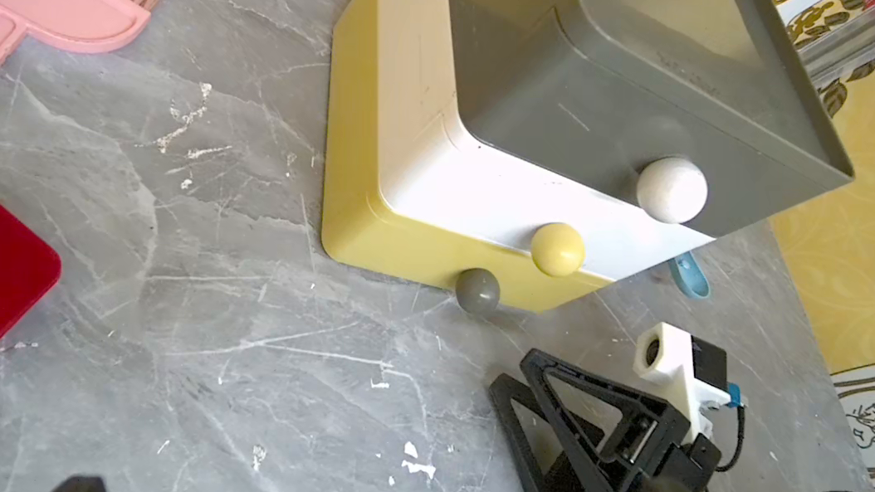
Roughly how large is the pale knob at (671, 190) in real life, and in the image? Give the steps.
Physical size: about 2.8 cm
Opposite edges: (664, 221), (680, 158)
Size in the image = sqrt((680 - 664)^2 + (221 - 158)^2) = 65 px
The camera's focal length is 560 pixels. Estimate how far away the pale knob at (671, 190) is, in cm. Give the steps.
Distance = focal length * physical size / size in the image = 560 * 2.8 / 65 = 24.1 cm
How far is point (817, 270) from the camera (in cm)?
72.6
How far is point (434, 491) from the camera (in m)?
0.330
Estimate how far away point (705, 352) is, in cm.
35.7
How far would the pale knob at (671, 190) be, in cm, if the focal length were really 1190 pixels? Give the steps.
Distance = focal length * physical size / size in the image = 1190 * 2.8 / 65 = 51.3 cm
